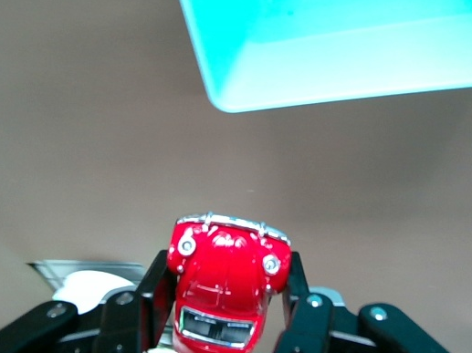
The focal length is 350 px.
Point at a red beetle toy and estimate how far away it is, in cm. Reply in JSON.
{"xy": [230, 263], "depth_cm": 12.2}
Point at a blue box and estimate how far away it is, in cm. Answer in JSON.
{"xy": [305, 13], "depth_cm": 29.0}
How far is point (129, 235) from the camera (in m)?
0.495
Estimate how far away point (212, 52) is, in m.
0.228
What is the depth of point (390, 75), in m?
0.236
